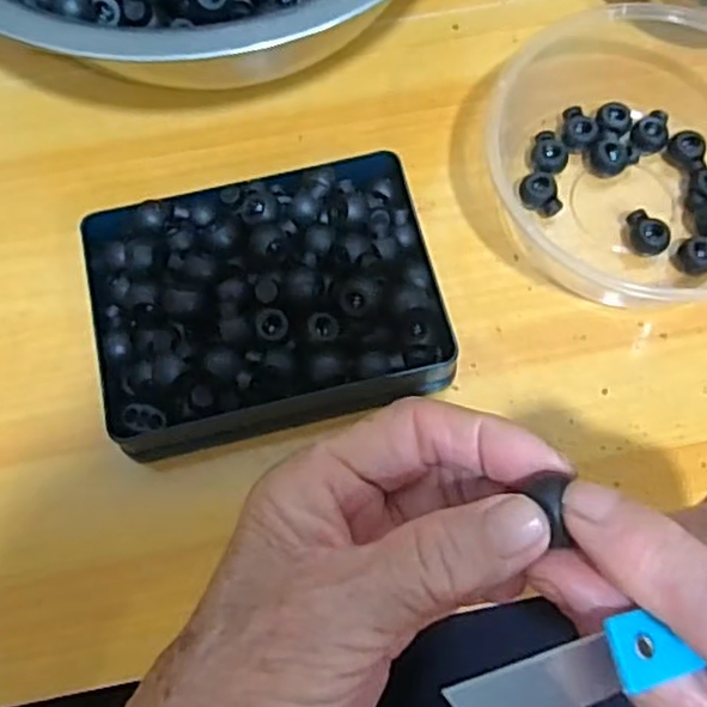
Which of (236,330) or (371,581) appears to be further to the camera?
(236,330)

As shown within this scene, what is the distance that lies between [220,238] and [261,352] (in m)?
0.056

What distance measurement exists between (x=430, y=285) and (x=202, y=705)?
19.7cm

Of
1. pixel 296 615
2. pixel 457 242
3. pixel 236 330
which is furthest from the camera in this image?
pixel 457 242

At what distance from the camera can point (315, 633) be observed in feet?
0.597

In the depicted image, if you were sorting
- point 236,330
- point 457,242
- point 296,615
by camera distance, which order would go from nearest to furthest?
point 296,615, point 236,330, point 457,242

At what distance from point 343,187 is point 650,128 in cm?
16.0

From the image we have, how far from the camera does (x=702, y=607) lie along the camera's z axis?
0.165 m

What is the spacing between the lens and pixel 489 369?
1.154 feet

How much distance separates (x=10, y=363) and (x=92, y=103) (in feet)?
0.463

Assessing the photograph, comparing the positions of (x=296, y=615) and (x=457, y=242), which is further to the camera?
(x=457, y=242)

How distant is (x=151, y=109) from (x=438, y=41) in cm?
15.5

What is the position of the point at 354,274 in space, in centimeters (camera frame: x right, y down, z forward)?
(0.1, -3.3, 32.3)

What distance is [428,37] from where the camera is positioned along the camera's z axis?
0.410 metres

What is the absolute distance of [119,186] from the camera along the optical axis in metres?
0.389

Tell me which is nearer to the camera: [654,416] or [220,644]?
[220,644]

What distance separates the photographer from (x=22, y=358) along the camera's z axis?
0.357m

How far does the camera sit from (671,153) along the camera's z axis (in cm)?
37.8

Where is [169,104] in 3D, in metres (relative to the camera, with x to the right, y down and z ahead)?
(-0.095, -0.128, 0.398)

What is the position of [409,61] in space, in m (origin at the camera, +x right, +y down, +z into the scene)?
(0.030, -0.154, 0.407)

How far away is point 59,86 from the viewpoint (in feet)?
1.316

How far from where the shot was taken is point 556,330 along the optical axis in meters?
0.356

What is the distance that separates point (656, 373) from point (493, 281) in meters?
0.083
